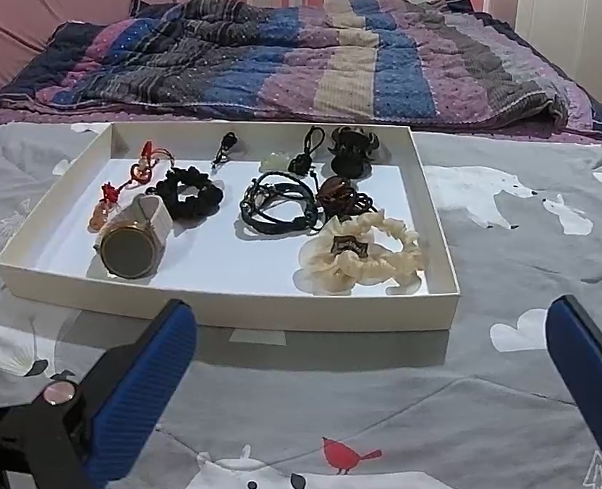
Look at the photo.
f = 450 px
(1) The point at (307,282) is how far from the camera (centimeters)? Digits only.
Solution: 31.5
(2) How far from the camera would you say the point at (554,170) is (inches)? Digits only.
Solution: 16.5
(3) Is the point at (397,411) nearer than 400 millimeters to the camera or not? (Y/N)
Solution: Y
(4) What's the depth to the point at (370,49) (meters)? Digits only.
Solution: 1.524
